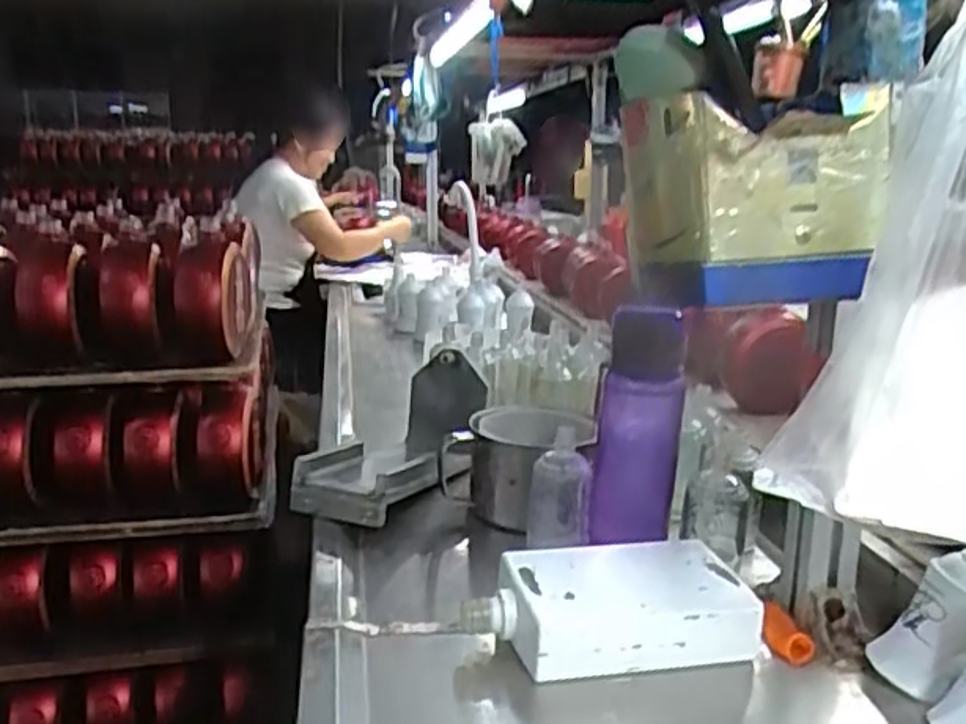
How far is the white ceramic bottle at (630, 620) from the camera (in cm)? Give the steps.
Edges: (461, 624), (761, 601)
Actual size ≈ 22.5 cm
Apparent size = sqrt((761 - 461)^2 + (624 - 601)^2) = 301 px
Focal length ≈ 890 px
Distance = focal length * actual size / apparent size = 890 * 22.5 / 301 = 66.5 cm
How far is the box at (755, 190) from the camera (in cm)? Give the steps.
Edges: (626, 193), (886, 193)
Actual size ≈ 18.0 cm
Apparent size = 886 - 626 = 260 px
Distance = focal length * actual size / apparent size = 890 * 18.0 / 260 = 61.6 cm
